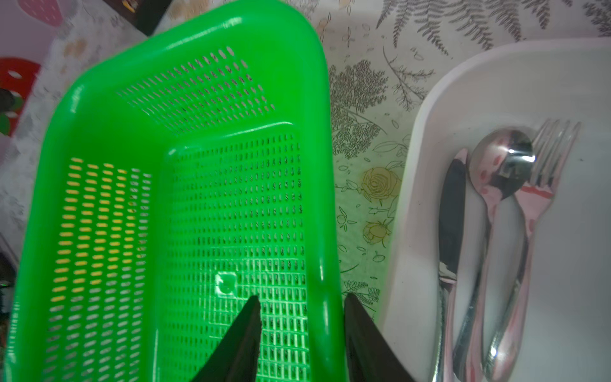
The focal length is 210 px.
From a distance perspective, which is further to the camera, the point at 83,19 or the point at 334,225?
the point at 83,19

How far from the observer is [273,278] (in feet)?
0.639

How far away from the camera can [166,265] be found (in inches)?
9.35

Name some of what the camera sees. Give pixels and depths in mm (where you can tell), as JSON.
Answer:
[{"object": "spoon", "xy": [499, 165], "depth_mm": 141}, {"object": "empty green basket", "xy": [199, 165], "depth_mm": 242}, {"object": "fork", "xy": [546, 171], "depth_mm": 147}, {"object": "white dish", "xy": [429, 131]}, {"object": "knife", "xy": [451, 215], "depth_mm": 163}]

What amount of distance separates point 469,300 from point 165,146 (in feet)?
1.053

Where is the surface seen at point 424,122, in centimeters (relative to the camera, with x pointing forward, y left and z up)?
(12.0, -6.8, 3.3)

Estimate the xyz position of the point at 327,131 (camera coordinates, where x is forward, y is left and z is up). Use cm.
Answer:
(10.8, -1.3, 2.6)

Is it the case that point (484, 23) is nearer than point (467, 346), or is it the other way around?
point (467, 346)

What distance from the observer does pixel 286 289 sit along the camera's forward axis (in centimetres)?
18.8

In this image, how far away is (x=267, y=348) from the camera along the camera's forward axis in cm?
18.6

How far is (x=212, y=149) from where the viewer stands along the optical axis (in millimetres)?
239

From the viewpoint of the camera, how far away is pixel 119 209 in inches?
8.56

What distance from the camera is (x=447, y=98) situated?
0.129 m

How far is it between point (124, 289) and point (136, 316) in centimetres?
2.9

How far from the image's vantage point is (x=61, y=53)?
0.419 m

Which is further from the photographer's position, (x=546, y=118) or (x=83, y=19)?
(x=83, y=19)

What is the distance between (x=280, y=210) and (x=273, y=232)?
2.0 centimetres

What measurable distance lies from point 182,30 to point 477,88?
0.200 metres
